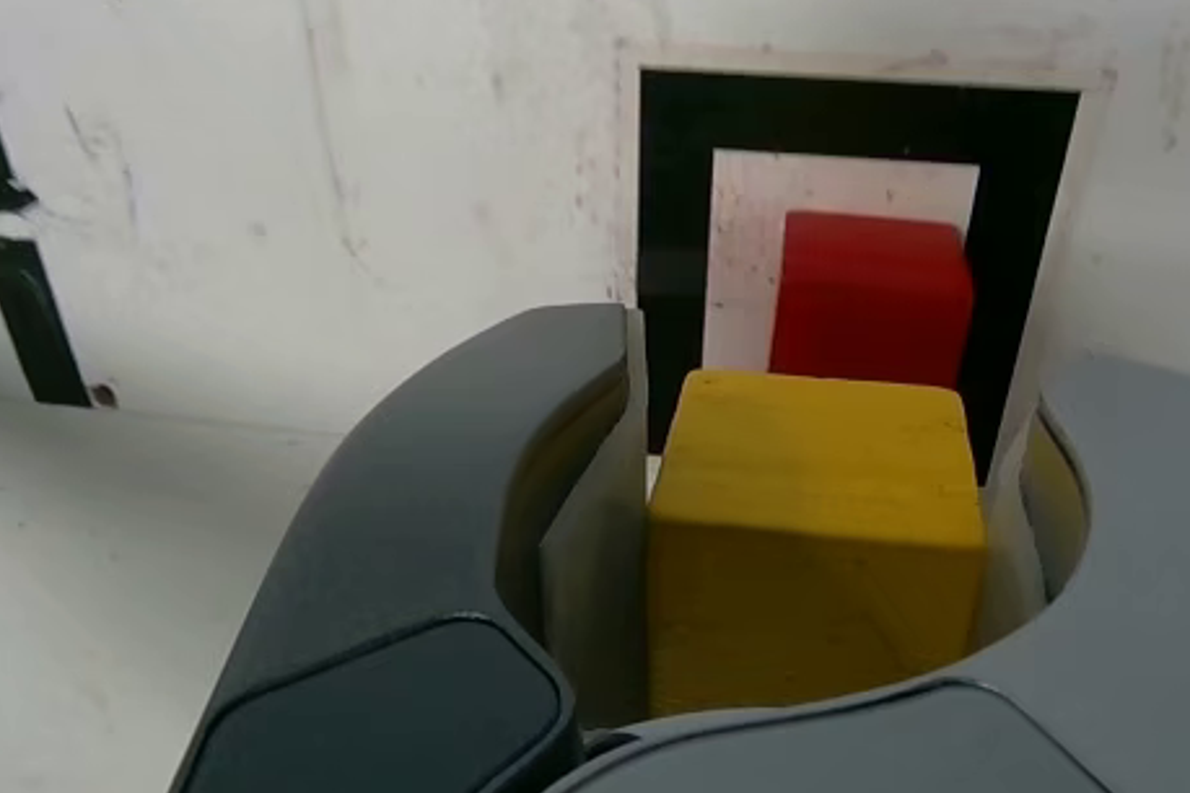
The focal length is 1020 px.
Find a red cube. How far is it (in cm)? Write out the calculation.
Location: (875, 288)
Endpoints: (778, 291), (972, 307)
Apparent size = √((972 - 778)² + (307 - 291)²) = 195 px
Physical size ≈ 4.0 cm
Distance = focal length × physical size / apparent size = 1020 × 4.0 / 195 = 20.9 cm
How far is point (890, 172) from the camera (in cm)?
23.3
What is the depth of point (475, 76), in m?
0.236
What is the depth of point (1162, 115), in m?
0.217
